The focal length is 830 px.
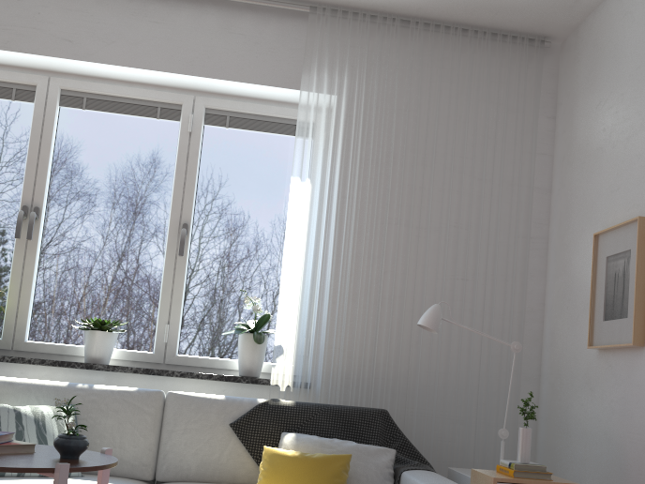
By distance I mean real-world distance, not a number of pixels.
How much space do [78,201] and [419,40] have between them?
6.53 ft

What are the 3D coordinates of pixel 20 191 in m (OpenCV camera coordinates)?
(-1.58, -0.26, 4.43)

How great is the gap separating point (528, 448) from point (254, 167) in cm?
217

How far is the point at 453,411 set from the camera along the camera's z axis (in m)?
4.15

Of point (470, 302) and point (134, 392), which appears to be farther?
point (470, 302)

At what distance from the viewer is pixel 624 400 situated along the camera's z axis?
3347 millimetres

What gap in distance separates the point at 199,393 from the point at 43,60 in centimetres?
191

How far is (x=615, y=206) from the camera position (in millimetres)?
3663

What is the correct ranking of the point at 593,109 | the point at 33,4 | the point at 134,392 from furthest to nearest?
1. the point at 33,4
2. the point at 593,109
3. the point at 134,392

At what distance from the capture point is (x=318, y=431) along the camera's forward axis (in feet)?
12.3

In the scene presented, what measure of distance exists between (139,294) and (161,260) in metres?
0.21

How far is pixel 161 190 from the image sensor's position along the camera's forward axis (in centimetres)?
451

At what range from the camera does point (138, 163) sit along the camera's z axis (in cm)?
452

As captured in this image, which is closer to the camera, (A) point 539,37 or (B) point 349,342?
(B) point 349,342

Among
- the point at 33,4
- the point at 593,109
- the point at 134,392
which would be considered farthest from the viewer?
the point at 33,4

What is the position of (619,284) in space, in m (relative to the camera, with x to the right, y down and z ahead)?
(1.24, 0.18, 3.43)

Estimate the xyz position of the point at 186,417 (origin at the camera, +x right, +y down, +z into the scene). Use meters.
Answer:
(-0.61, 0.79, 3.73)

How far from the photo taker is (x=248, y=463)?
145 inches

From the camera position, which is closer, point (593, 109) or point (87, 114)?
point (593, 109)

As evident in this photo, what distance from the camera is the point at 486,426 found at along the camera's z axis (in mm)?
4164

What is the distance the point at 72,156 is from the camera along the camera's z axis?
14.7ft

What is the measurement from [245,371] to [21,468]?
87.0 inches

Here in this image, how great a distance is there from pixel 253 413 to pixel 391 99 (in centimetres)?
176
